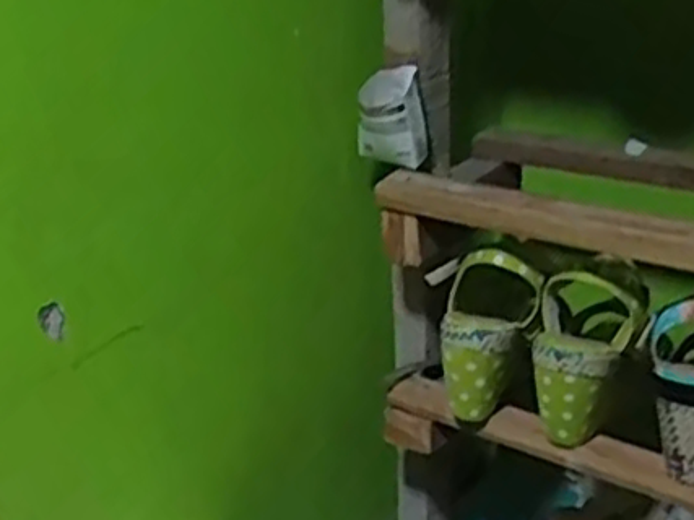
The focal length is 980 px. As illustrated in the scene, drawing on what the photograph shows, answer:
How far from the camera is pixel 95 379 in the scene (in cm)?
70.7

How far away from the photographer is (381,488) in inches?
38.80

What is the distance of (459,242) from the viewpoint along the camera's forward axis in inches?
32.08

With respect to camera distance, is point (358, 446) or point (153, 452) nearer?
point (153, 452)

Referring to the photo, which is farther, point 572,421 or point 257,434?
point 257,434

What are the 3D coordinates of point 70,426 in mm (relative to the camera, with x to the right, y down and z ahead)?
(-197, 119, 693)

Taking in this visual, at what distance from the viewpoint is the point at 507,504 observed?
3.816 ft

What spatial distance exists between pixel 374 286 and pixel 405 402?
4.61 inches

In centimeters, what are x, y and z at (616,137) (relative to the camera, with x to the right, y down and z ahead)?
(24.4, -11.1, 88.4)

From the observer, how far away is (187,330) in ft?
2.613

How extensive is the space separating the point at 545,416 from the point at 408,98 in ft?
0.935

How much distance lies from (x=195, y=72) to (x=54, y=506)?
1.107 feet

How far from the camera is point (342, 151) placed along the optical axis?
2.818ft

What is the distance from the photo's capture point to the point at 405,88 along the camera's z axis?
82.4cm

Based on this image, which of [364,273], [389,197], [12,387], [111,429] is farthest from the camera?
[364,273]

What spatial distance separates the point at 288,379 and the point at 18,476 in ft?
0.946

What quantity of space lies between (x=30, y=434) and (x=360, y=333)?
1.173 feet

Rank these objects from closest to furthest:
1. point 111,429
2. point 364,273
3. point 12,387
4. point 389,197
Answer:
point 12,387
point 111,429
point 389,197
point 364,273

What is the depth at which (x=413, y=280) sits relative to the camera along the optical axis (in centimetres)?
88.6

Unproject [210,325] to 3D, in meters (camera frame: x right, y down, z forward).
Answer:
(-0.114, 0.055, 0.817)

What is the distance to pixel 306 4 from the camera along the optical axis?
2.588ft

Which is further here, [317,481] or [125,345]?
[317,481]

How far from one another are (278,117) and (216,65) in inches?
3.08
